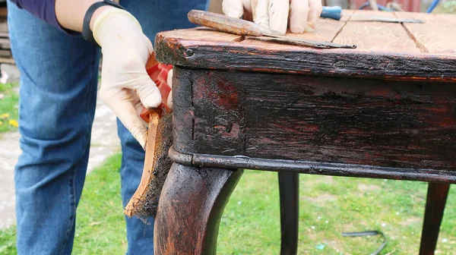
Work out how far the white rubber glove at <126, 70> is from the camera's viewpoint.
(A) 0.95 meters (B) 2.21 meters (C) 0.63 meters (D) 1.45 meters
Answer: A
